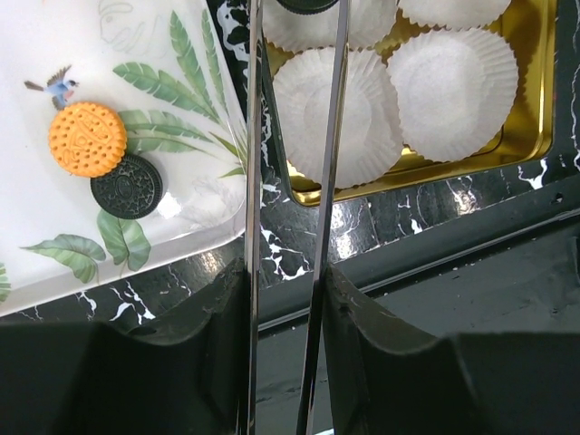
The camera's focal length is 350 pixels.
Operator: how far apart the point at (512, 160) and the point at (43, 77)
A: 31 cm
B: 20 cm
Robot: A
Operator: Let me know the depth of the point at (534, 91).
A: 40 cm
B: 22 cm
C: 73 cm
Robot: B
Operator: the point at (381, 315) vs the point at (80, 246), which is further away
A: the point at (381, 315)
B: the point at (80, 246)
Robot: B
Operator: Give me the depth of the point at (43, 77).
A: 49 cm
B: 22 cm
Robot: B
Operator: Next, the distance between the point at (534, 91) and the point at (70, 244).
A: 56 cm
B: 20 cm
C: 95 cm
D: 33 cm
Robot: D
